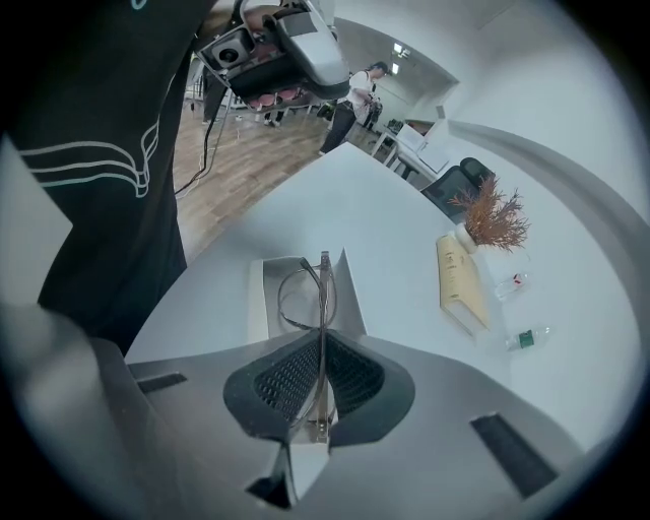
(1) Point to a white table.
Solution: x=385, y=223
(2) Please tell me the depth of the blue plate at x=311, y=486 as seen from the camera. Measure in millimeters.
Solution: not in the image
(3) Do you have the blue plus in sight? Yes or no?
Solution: no
